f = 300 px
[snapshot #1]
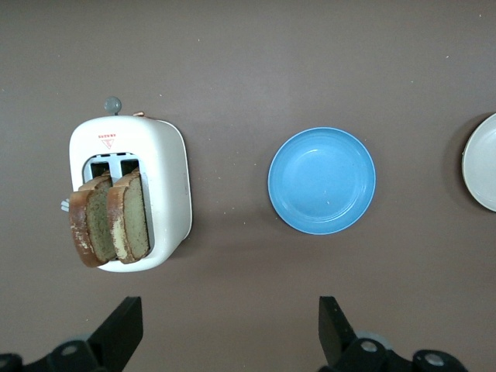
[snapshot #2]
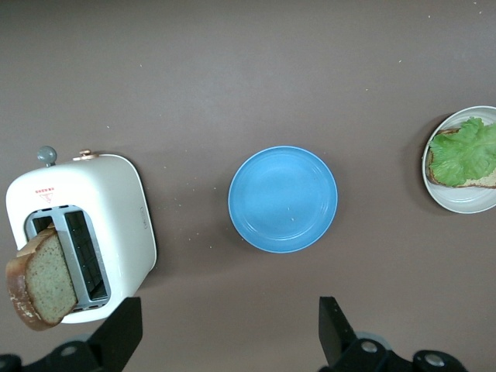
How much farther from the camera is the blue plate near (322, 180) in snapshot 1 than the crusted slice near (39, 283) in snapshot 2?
0.215m

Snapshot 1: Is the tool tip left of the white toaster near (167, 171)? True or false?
false

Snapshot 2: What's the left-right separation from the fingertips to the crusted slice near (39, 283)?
left 0.238m

